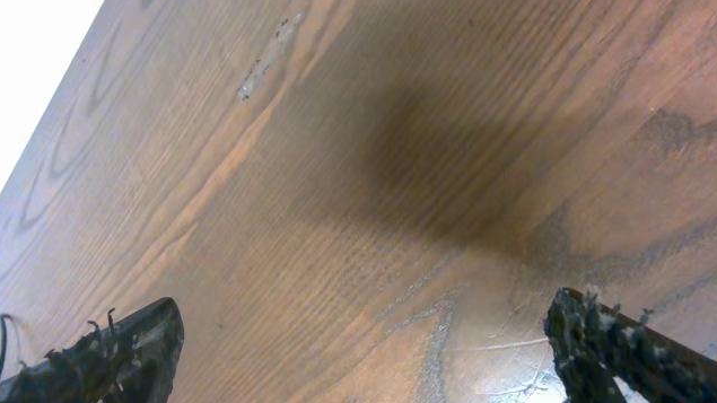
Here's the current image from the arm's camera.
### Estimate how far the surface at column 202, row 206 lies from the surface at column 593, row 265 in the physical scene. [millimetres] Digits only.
267

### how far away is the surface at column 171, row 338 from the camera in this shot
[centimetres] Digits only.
9.2

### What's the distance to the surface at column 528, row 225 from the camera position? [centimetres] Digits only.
17.8

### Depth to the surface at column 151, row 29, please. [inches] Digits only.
14.5

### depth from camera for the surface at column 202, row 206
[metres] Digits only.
0.295

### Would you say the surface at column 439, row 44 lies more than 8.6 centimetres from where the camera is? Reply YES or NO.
YES.

